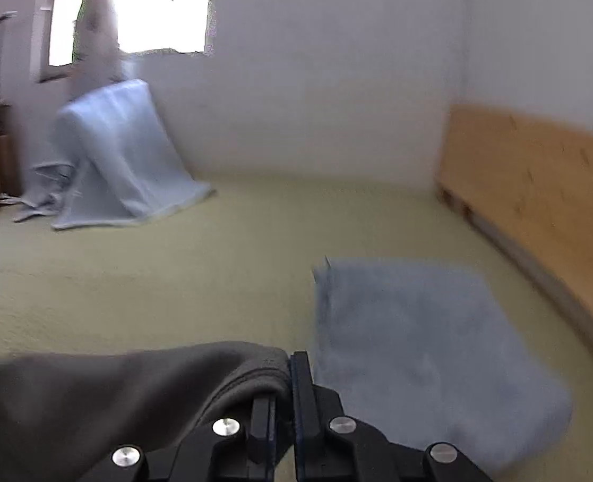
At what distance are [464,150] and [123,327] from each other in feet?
4.062

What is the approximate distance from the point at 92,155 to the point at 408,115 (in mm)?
1252

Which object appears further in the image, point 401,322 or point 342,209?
point 342,209

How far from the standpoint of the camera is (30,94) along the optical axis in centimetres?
114.3

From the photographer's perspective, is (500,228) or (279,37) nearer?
(500,228)

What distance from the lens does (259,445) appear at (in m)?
0.063

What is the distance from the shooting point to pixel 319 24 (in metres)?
1.144

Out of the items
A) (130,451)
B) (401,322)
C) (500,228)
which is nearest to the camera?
(130,451)

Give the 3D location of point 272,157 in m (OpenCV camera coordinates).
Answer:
(-0.099, -0.360, 1.369)

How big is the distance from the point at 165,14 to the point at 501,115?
1419 mm

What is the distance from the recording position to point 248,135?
1.329 metres

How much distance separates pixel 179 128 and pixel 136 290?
3.151 ft

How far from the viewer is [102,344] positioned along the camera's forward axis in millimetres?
424

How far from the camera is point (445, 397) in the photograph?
0.294 meters

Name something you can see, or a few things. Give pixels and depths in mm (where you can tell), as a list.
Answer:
- mat (182, 270): 643 mm
- wooden headboard (581, 217)
- folded light blue cloth (427, 355): 354 mm
- grey garment (76, 403)

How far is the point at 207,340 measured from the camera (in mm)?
467

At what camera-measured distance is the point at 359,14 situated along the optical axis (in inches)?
44.14

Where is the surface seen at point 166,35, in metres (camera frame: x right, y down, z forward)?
(-0.565, -0.950, 1.185)
